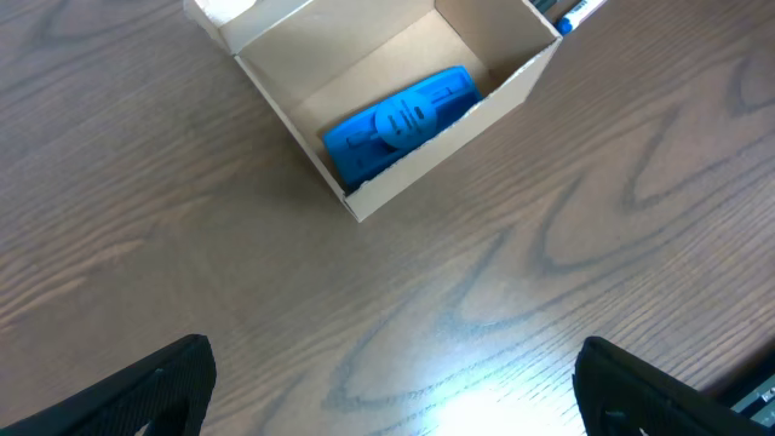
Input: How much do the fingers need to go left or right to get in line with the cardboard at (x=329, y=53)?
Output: 5.4 centimetres to the left.
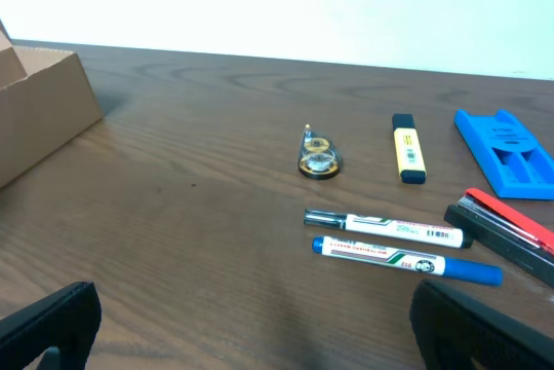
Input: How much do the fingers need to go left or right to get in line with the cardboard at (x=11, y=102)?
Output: 27.6 centimetres to the left.
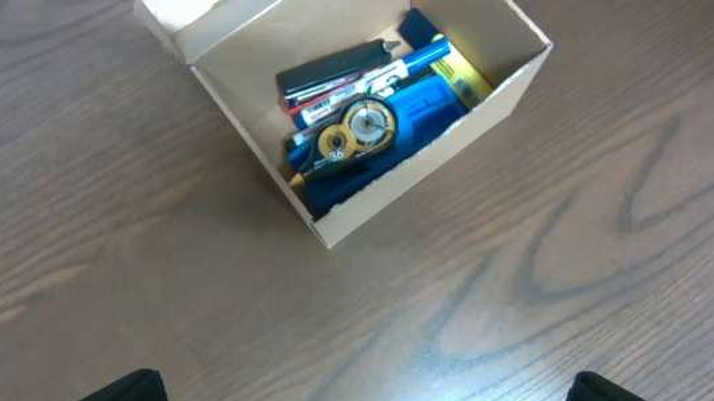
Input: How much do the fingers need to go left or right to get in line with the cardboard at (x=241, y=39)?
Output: 8.2 centimetres to the left.
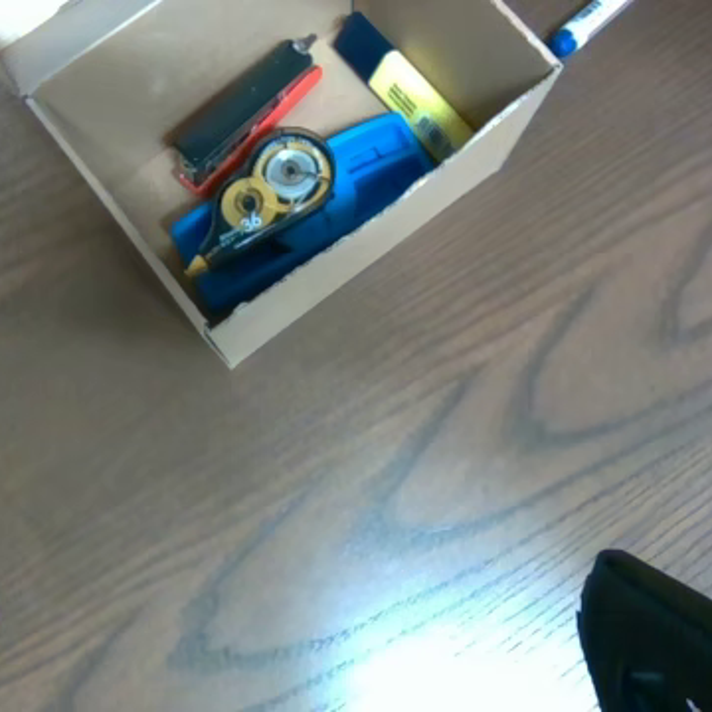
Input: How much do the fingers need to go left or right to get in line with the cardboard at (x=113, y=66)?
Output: 7.8 centimetres to the left.
